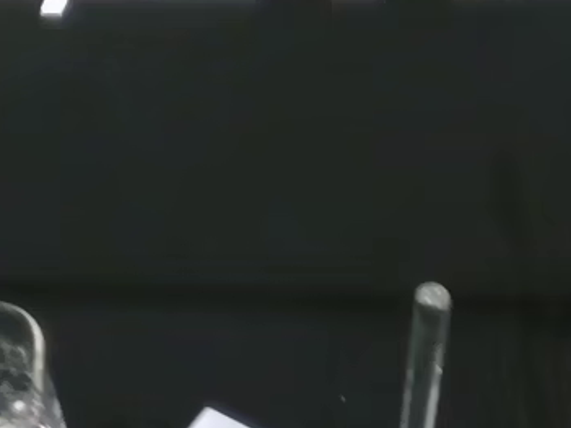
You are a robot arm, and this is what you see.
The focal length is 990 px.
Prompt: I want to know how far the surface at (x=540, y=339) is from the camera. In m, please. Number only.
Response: 0.544

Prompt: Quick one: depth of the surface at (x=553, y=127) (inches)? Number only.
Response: 26.9

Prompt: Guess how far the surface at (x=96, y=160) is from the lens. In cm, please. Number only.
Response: 66.8

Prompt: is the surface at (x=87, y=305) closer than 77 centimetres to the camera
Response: yes

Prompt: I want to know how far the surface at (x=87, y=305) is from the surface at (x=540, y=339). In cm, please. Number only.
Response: 25.4

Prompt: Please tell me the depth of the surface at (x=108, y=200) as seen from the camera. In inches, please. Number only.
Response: 25.1

